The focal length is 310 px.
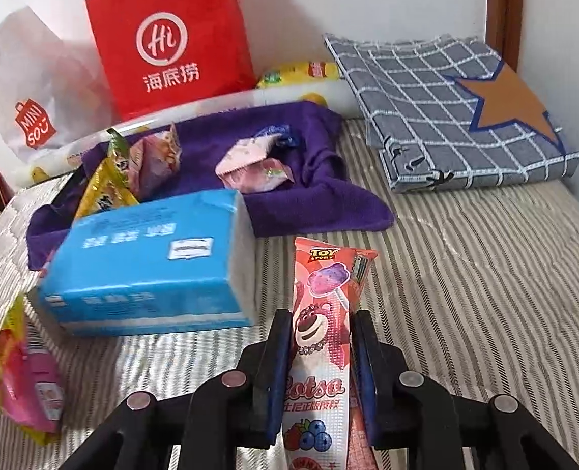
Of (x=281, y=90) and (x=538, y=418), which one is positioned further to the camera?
(x=281, y=90)

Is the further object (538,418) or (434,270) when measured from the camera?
(434,270)

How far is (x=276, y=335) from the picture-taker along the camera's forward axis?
3.88 inches

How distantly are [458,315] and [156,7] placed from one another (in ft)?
1.64

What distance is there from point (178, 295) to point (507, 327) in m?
0.21

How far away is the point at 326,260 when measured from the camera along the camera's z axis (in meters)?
0.12

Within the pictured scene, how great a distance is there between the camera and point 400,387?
0.232ft

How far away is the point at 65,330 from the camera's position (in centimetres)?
21.4

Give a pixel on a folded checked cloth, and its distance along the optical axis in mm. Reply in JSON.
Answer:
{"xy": [449, 108], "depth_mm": 321}

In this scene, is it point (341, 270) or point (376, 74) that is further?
point (376, 74)

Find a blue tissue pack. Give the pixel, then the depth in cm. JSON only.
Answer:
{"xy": [148, 265], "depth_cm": 17.0}

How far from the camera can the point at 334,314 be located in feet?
0.34

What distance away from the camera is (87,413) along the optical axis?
159mm

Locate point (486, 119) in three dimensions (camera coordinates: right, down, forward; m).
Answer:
(0.233, -0.142, 0.304)

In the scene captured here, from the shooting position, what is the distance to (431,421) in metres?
0.06

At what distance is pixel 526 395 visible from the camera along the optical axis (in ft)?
0.42

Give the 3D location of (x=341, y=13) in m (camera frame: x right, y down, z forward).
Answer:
(0.078, -0.382, 0.437)

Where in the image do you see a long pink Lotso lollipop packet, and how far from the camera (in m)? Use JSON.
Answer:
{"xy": [324, 352], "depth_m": 0.095}

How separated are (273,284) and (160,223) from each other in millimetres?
90

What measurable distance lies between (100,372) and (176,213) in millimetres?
130
